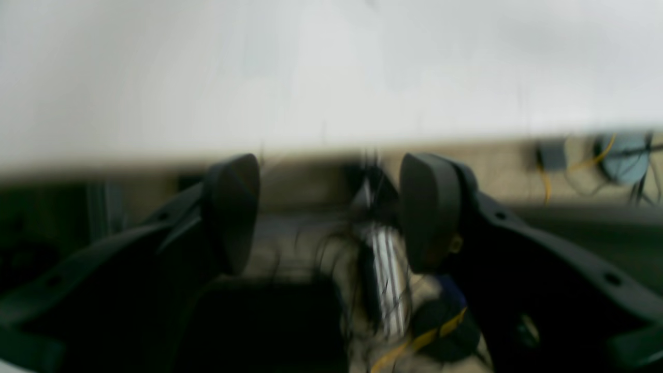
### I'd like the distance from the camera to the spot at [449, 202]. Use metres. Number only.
0.07

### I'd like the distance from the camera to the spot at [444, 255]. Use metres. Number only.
0.08

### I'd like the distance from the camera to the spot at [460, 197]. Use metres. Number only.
0.08

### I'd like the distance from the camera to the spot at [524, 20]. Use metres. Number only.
0.15

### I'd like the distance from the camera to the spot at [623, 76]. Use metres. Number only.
0.15

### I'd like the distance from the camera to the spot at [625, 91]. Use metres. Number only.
0.15

